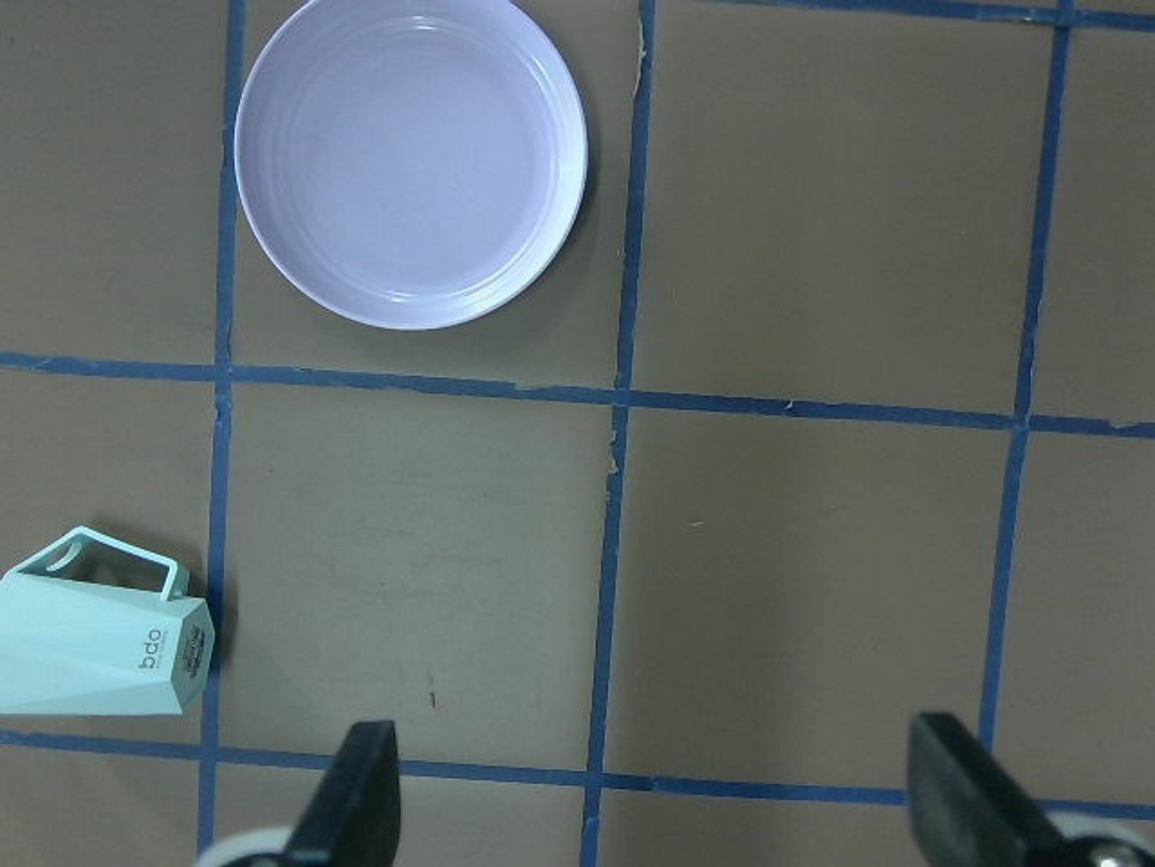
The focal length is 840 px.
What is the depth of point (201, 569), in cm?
51.7
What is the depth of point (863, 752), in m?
0.52
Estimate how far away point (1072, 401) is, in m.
0.50
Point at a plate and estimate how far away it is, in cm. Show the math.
Position in the image: (410, 130)
Edge pixels: (235, 165), (585, 165)
Apparent span = 585 - 235 = 350 px
Real span ≈ 20.0 cm
Distance from the camera = focal length × real span / apparent span = 840 × 20.0 / 350 = 48.0 cm
